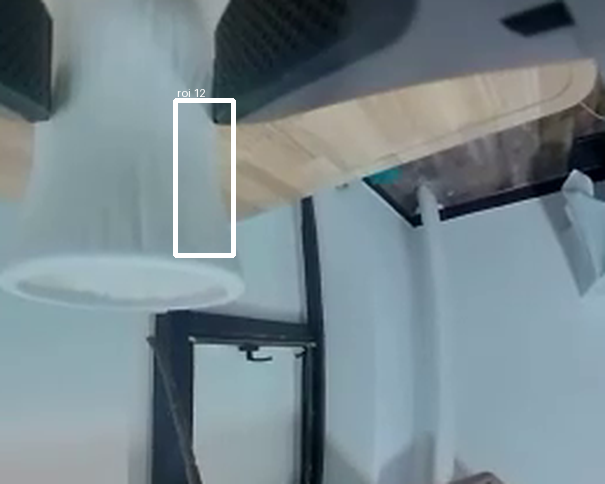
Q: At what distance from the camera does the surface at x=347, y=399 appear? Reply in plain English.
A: Depth: 1667 millimeters.
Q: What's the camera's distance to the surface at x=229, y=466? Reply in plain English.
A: Estimated at 1175 millimeters.
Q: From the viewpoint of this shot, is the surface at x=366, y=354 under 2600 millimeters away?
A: Yep
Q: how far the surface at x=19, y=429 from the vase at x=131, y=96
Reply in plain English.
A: Straight line: 976 millimeters.
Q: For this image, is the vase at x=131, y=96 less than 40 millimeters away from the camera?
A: Nope
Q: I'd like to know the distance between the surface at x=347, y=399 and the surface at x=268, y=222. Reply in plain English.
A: roughly 917 millimeters
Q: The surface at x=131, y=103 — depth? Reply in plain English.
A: The depth is 85 millimeters.
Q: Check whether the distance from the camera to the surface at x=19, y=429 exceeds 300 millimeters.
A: Yep
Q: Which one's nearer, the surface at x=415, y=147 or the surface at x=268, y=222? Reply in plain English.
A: The surface at x=415, y=147 is in front.
